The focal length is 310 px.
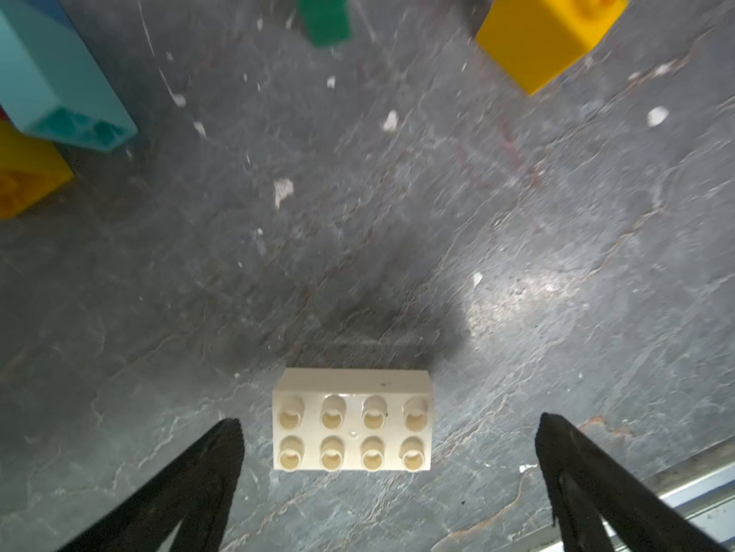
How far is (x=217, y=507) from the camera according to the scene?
89 mm

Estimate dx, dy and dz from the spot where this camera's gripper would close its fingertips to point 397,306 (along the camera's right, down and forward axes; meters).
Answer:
(0.006, -0.035, 0.038)

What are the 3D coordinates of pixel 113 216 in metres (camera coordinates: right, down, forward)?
(-0.103, -0.023, 0.134)

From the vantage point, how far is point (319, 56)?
12.0cm

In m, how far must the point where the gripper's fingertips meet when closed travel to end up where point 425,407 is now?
0.024

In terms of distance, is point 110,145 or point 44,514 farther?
point 44,514

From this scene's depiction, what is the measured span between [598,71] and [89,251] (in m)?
0.221

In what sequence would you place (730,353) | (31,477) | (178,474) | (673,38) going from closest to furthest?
(178,474)
(673,38)
(730,353)
(31,477)

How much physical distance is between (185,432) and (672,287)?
0.748 ft

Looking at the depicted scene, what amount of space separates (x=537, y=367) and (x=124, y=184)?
0.191m

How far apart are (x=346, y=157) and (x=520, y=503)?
0.172m

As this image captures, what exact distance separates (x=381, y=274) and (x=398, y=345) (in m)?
0.031

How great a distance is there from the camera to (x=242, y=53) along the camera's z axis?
0.398ft

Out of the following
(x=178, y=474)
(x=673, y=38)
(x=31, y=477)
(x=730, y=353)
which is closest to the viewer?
(x=178, y=474)

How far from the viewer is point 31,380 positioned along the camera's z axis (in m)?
0.148

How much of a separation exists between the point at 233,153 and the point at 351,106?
0.051m

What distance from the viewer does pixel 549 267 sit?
0.129m

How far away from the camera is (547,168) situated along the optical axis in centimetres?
12.3

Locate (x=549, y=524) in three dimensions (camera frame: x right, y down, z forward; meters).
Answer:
(0.091, 0.115, 0.150)

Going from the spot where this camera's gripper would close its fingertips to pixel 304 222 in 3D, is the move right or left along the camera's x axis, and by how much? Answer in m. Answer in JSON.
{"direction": "left", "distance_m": 0.034}

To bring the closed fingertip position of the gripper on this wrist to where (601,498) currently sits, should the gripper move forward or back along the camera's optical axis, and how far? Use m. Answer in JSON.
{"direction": "back", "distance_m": 0.030}

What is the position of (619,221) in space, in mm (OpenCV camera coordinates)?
(110, -22, 125)

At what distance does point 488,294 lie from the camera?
0.132 m

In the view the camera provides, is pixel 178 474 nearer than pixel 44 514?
Yes

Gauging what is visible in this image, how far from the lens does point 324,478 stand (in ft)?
0.491

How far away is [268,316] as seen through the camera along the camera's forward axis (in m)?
0.138

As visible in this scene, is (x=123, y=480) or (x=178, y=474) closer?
(x=178, y=474)
